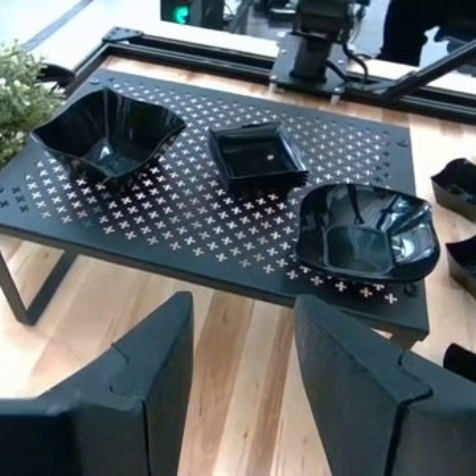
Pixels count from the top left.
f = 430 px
The wavy dish at (107, 130) lies roughly 29.0 cm from the fingertips.
Along the tool axis, the crinkled bowl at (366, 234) sits beyond the tool tip by 17.7 cm.
On the wrist cam picture, the square dish at (258, 156) is away from where the fingers aim, vertically, by 0.3 cm up.
Horizontally, the crinkled bowl is offset from the gripper to the right.
